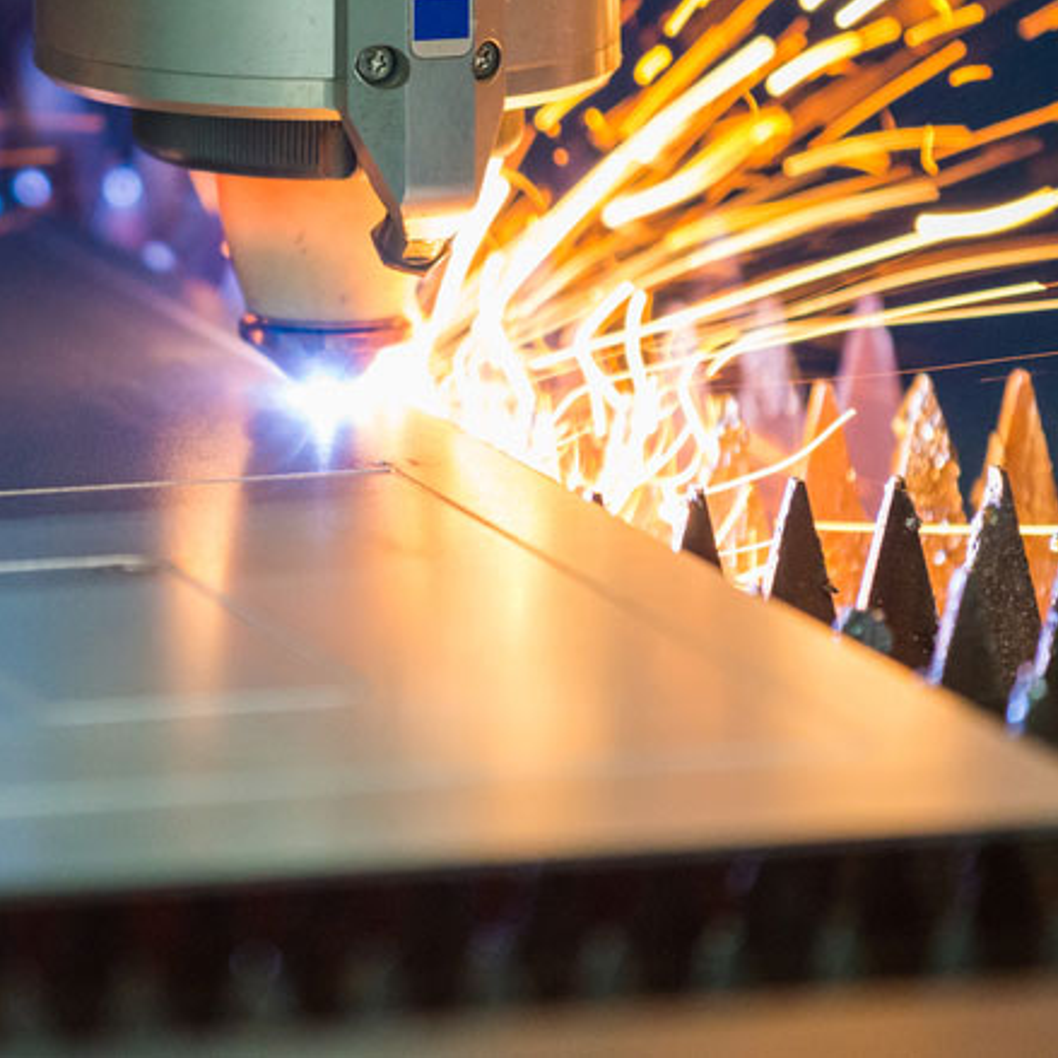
the cutting nozzle at column 312, row 268 width across ... 33 mm
camera-to-cutting nozzle at column 312, row 268 distance ... 1029 mm
